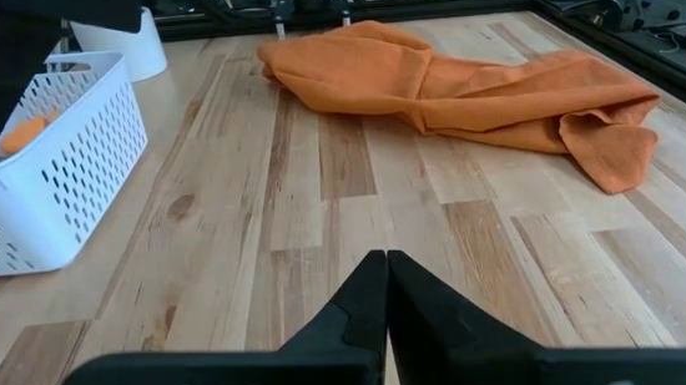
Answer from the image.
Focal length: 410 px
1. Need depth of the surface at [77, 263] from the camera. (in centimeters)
27.9 cm.
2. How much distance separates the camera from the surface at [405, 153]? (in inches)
13.8 in.
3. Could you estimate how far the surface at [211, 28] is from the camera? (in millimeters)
682 mm.
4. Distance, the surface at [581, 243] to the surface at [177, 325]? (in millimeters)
258 mm.
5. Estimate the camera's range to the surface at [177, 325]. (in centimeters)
23.4 cm.
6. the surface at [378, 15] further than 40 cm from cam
Yes.
